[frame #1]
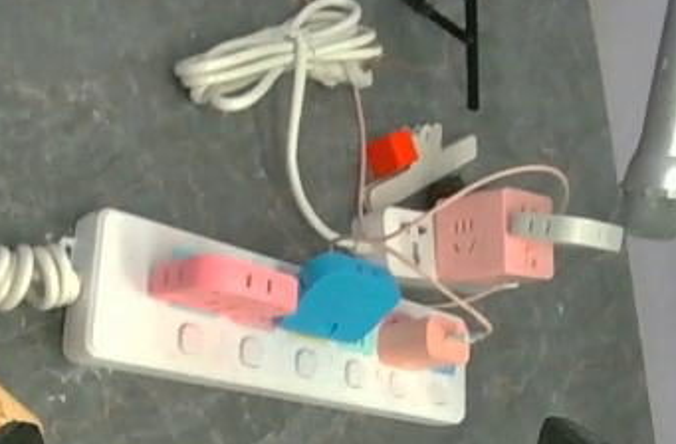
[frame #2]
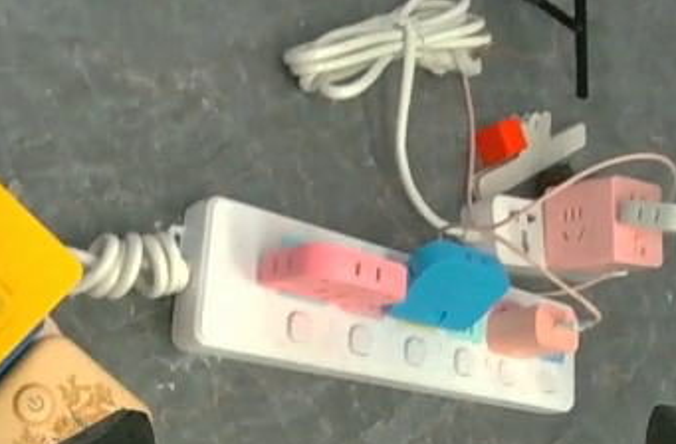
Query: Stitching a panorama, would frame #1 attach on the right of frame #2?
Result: yes
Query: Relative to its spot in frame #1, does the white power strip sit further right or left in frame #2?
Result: right
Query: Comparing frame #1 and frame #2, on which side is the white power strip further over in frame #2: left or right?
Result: right
